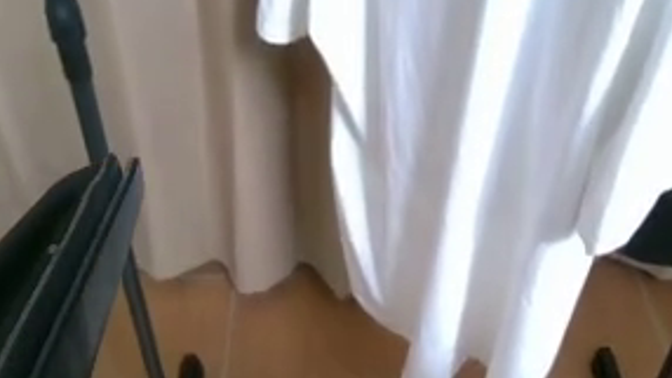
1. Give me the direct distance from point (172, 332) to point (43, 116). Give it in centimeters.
48.8cm
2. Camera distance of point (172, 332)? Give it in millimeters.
1517mm
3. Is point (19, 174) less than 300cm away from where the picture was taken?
yes
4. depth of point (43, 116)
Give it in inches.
51.0in
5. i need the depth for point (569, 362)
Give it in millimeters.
1399mm
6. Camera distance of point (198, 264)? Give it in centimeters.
157.0cm
